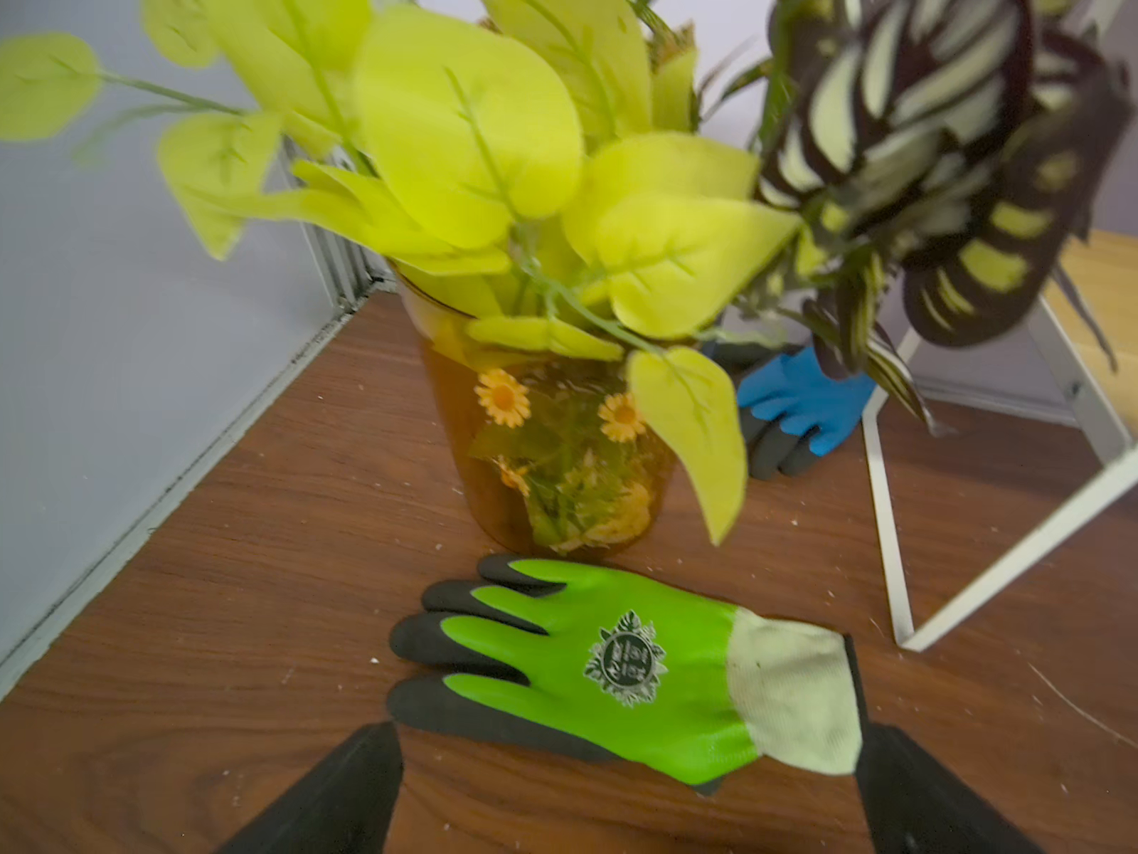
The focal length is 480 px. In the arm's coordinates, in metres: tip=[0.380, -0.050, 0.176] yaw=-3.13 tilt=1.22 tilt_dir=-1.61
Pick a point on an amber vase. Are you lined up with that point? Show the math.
Amber vase: at (548, 457)
Where the gripper would land if lowered vertically: (573, 841)
Error right in the image ≈ -0.025 m
Error up in the image ≈ 0.129 m
Image right, in the arm's axes = (cos(yaw), sin(yaw)) = (cos(-3.13), sin(-3.13)) = (-1.000, -0.012)
Image up, in the arm's axes = (-sin(yaw), cos(yaw)) = (0.012, -1.000)
Move = error right * image right + error up * image up = -0.025 * (-1.000, -0.012) + 0.129 * (0.012, -1.000) = (0.027, -0.129) m
Target = tip + move = (0.380, -0.050) + (0.027, -0.129) = (0.407, -0.179) m
Distance to move = sqrt(0.027^2 + (-0.129)^2) = 0.132 m
Lined up (within 0.02 m)? 0.132 >= 0.02, so no
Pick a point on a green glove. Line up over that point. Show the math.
Green glove: at (599, 665)
Where the gripper would land if lowered vertically: (573, 841)
Error right in the image ≈ 0.009 m
Error up in the image ≈ 0.066 m
Image right, in the arm's axes = (cos(yaw), sin(yaw)) = (cos(-3.13), sin(-3.13)) = (-1.000, -0.012)
Image up, in the arm's axes = (-sin(yaw), cos(yaw)) = (0.012, -1.000)
Move = error right * image right + error up * image up = 0.009 * (-1.000, -0.012) + 0.066 * (0.012, -1.000) = (-0.008, -0.066) m
Target = tip + move = (0.380, -0.050) + (-0.008, -0.066) = (0.372, -0.116) m
Distance to move = sqrt((-0.008)^2 + (-0.066)^2) = 0.066 m
Lined up before the move (within 0.02 m)? 0.066 >= 0.02, so no
